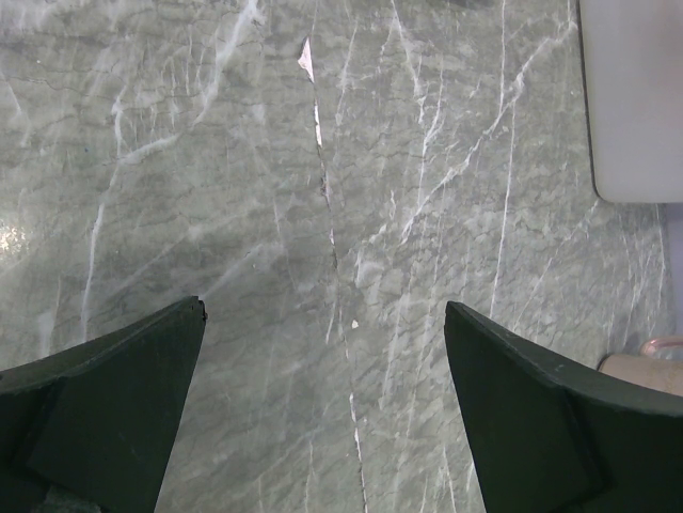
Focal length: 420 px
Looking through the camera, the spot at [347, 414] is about 26cm away.
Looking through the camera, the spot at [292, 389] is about 23cm away.
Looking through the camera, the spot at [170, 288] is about 20cm away.
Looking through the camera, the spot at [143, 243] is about 19cm away.
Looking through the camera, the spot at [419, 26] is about 31cm away.
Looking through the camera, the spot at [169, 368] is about 12cm away.
